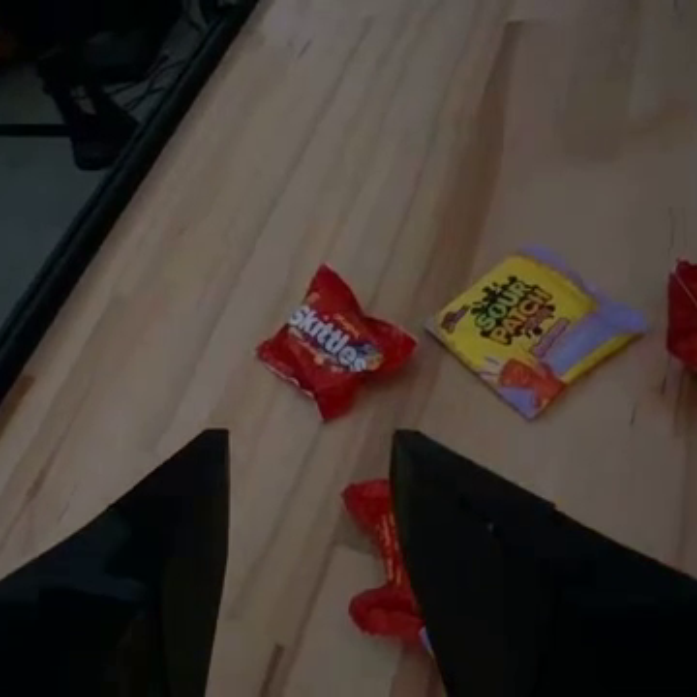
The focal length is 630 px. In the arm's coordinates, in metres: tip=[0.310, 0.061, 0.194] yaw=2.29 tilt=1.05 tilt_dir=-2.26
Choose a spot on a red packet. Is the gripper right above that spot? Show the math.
Red packet: pixel (386, 610)
Spot straight below the gripper: (421, 688)
Offset right in the image ≈ -0.008 m
Offset up in the image ≈ 0.026 m
Image right, in the arm's axes = (cos(yaw), sin(yaw)) = (cos(2.29), sin(2.29)) = (-0.659, 0.752)
Image up, in the arm's axes = (-sin(yaw), cos(yaw)) = (-0.752, -0.659)
Move = offset right * image right + offset up * image up = -0.008 * (-0.659, 0.752) + 0.026 * (-0.752, -0.659) = (-0.014, -0.023) m
Goal = tip + move = (0.310, 0.061) + (-0.014, -0.023) = (0.296, 0.038) m
Distance to move = sqrt((-0.014)^2 + (-0.023)^2) = 0.027 m
Lined up (within 0.02 m)? 0.027 >= 0.02, so no
